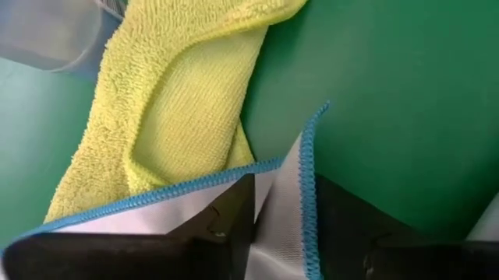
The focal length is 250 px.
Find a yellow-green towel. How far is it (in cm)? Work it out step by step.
Location: (164, 137)
Opposite edges: (97, 83), (243, 134)
Apparent size = √((243 − 97)² + (134 − 83)²) = 155 px
Physical size ≈ 8.2 cm
Depth = focal length × physical size ÷ apparent size = 250 × 8.2 ÷ 155 = 13.2 cm
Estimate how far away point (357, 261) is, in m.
0.063
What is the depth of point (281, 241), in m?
0.094
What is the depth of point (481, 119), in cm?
11.4
